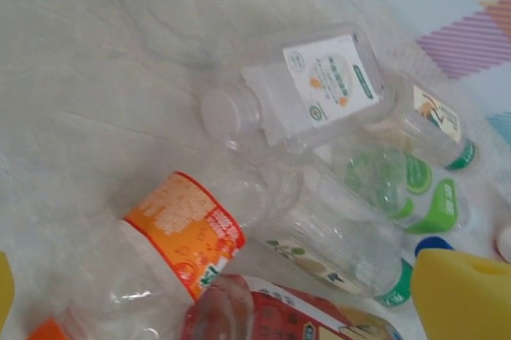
Query: If the image were spun half a turn in its own plane, would the red-labelled bottle located at (x=285, y=333) lie to the left or right of the orange-labelled bottle located at (x=183, y=236)?
Result: left
Query: Looking at a see-through print of this image from the printed side, is the orange-labelled bottle located at (x=183, y=236) to the left or right of the red-labelled bottle located at (x=285, y=333)?
Result: left
Query: In a y-up frame laid over the photo, is the y component of the offset vector from the orange-labelled bottle located at (x=183, y=236) toward the red-labelled bottle located at (x=285, y=333) positive or negative?
Result: negative
